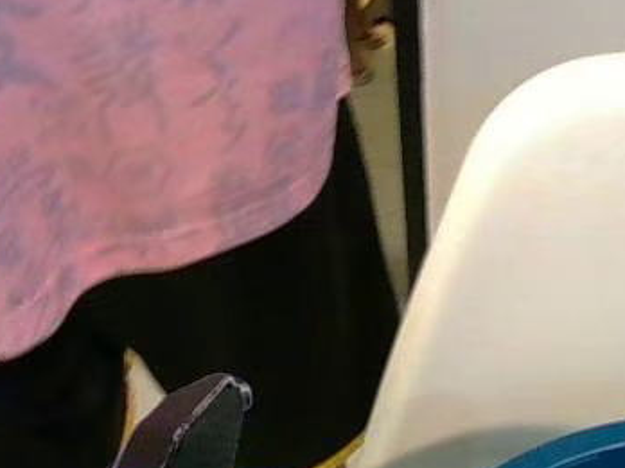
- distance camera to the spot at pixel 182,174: 33.9 cm.
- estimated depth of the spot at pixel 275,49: 32.2 cm.
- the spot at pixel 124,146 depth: 32.5 cm.
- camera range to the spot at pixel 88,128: 31.5 cm.
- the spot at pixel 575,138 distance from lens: 32.3 cm.
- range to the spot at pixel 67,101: 30.5 cm.
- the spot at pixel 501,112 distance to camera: 34.2 cm.
